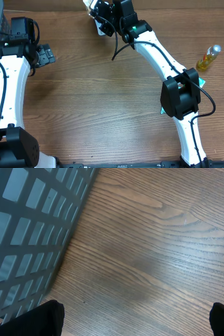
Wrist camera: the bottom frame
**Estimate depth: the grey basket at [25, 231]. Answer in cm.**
~14.4 cm.

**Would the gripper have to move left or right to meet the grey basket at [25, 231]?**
Left.

